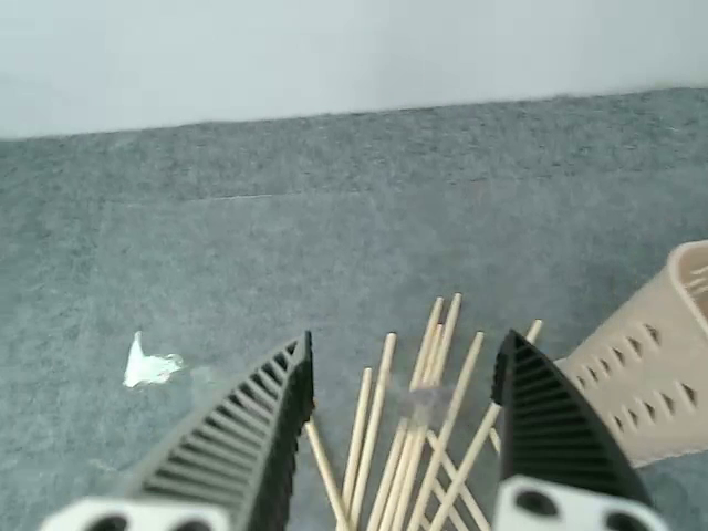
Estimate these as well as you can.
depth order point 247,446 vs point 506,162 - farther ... Point 506,162.
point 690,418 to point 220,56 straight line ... 385 mm.
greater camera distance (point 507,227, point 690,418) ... Point 507,227.
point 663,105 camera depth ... 452 mm.
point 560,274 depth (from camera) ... 371 mm.
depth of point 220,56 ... 398 mm.
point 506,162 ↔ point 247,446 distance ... 387 mm.
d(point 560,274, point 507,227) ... 54 mm.
